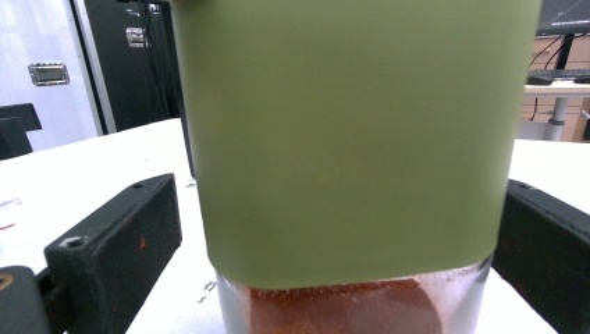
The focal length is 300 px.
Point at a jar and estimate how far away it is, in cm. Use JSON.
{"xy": [348, 139], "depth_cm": 4.4}
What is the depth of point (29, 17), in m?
1.390
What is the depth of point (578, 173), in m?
0.272
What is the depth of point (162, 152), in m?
0.397
